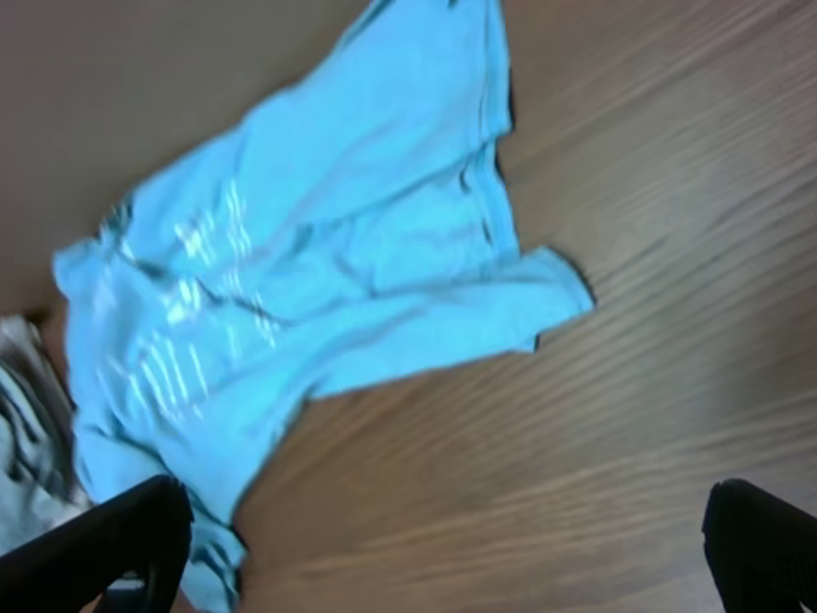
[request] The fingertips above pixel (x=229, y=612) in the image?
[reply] Yes.
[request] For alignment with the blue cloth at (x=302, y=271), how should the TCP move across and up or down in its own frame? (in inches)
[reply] Shift 5.0 in left and 3.9 in down.
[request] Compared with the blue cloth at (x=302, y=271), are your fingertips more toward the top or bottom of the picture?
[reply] The fingertips are nearer the bottom of the picture than the blue cloth at (x=302, y=271).
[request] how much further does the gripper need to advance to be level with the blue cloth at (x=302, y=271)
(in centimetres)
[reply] 37.0 cm more.
